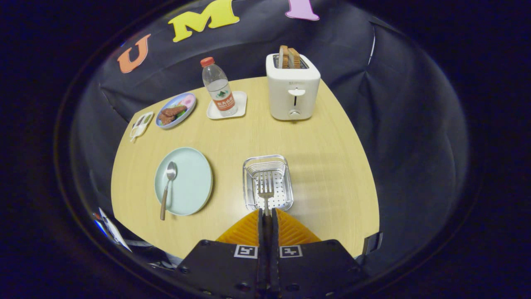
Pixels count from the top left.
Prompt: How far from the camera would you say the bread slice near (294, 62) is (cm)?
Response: 26 cm

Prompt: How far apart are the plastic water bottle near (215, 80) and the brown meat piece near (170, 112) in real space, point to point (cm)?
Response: 30 cm

